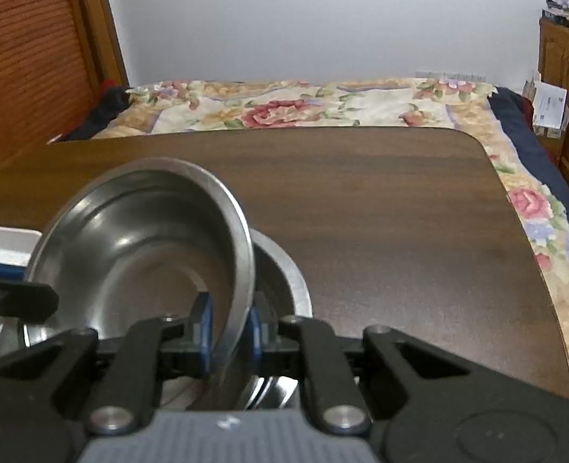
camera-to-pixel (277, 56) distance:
2.06 m
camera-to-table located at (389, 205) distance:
0.33 m
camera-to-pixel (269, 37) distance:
2.00 m
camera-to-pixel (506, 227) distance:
0.29 m
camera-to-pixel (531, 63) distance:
1.75 m
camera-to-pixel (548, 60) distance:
1.58 m
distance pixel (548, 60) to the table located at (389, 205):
2.00 m
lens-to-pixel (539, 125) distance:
1.62 m
